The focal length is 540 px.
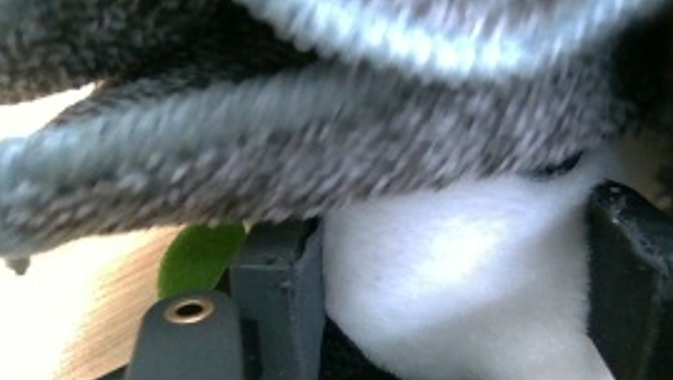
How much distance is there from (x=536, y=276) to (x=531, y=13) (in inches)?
1.70

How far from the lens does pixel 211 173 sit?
85mm

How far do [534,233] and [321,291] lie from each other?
0.038 meters

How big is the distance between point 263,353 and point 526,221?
0.047 meters

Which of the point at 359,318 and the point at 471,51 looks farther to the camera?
the point at 359,318

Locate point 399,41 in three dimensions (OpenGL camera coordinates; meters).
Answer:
(0.008, 0.020, -0.072)

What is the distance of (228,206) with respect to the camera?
0.082 metres

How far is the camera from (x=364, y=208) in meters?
0.101

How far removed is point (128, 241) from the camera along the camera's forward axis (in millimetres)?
156

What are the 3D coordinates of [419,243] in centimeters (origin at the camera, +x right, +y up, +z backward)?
(1.6, -1.1, -10.6)

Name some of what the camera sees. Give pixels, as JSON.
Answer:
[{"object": "cloth", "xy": [429, 71]}]

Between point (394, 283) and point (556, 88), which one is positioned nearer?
point (556, 88)

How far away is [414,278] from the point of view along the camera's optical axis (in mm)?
108

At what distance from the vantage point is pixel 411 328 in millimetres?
104

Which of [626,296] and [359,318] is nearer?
[626,296]

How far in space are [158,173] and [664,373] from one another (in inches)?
3.02

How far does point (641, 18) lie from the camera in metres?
0.079

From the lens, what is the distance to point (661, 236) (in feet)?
0.236
